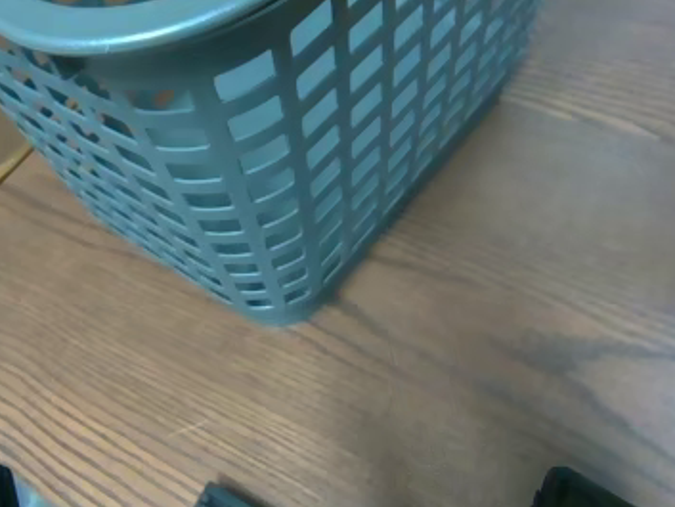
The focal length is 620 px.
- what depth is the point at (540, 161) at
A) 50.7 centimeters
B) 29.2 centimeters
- A
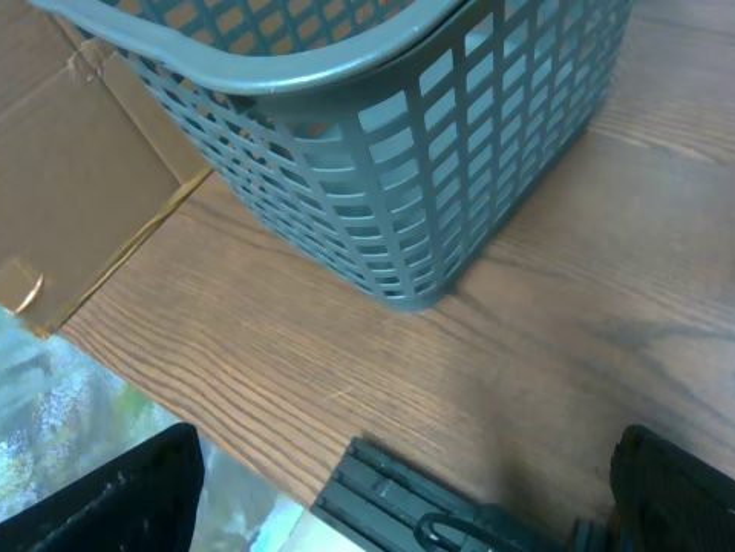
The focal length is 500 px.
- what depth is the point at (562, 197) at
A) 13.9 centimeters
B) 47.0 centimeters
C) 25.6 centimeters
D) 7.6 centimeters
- B
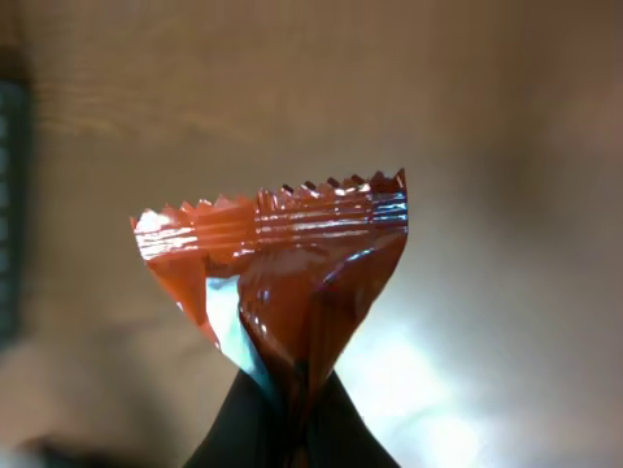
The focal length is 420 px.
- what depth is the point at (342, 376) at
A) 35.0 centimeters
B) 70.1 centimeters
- A
